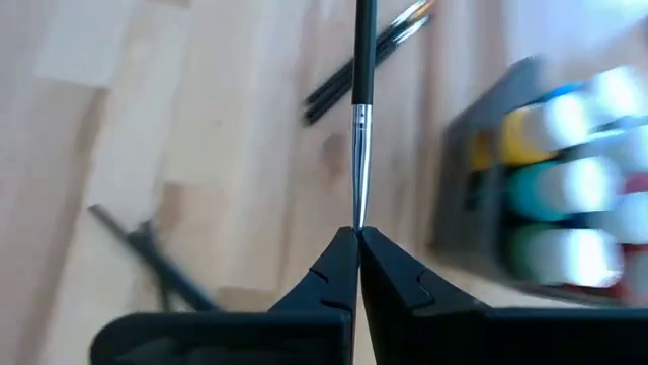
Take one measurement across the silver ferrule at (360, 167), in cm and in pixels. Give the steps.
Real span ≈ 3.9 cm
Edges: (359, 230), (362, 105)
Apparent span = √((362 − 359)² + (230 − 105)²) = 125 px
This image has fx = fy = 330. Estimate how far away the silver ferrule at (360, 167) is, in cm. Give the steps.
Depth = focal length × real span ÷ apparent span = 330 × 3.9 ÷ 125 = 10.3 cm
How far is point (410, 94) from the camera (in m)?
0.26
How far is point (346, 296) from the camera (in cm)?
6.2
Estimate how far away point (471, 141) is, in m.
0.21
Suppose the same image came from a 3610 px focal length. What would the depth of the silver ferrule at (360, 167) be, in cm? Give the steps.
Depth = focal length × real span ÷ apparent span = 3610 × 3.9 ÷ 125 = 112.6 cm
